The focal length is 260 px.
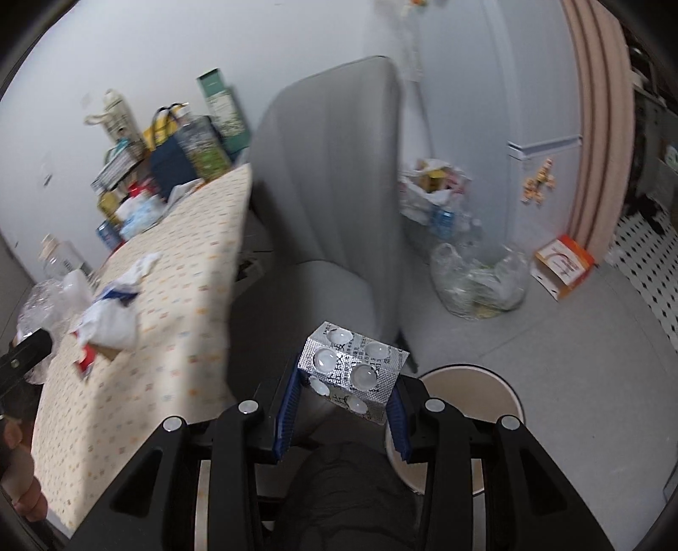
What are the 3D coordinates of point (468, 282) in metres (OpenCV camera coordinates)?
(0.441, -0.026, 0.812)

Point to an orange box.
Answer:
[563,264]

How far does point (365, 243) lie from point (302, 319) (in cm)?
23.3

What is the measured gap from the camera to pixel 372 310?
532 millimetres

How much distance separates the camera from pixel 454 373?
424mm

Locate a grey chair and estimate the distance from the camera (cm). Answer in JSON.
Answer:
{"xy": [334, 203], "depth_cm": 52.8}

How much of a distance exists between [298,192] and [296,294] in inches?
9.79

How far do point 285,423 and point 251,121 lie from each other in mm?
1072

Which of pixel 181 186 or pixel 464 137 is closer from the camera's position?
pixel 181 186

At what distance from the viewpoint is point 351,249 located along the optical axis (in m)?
0.577

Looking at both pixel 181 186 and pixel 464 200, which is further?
pixel 464 200

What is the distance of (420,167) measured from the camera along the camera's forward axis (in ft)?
3.266

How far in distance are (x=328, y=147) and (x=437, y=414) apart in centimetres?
50.5

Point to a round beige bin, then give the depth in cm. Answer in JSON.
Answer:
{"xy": [487, 390], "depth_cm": 40.2}

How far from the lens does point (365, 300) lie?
0.555 metres

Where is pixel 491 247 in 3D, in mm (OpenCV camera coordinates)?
(537, -151, 799)

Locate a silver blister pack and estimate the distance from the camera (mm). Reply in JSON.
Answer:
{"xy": [351, 373], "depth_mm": 99}

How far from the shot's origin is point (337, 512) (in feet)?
0.684

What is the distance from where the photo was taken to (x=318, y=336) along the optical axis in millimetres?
110

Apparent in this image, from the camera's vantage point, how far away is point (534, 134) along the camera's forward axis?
1.637ft

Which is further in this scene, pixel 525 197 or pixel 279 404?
pixel 525 197
